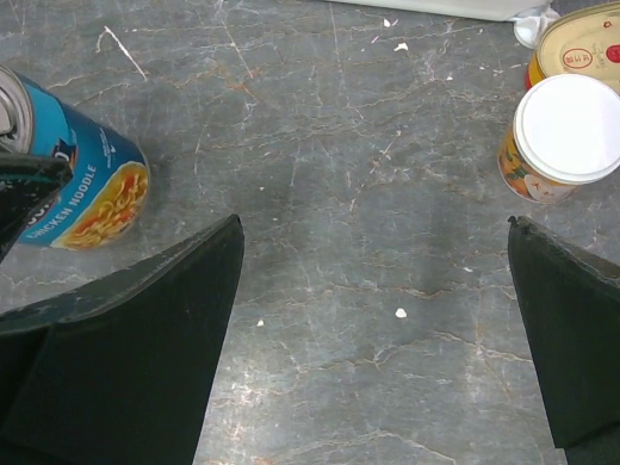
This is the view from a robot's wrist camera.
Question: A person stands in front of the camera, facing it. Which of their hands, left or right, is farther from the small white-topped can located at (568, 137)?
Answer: right

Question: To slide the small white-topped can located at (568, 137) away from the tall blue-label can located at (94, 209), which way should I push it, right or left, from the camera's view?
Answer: right

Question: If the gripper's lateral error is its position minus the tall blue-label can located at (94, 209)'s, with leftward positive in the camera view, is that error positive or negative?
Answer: negative

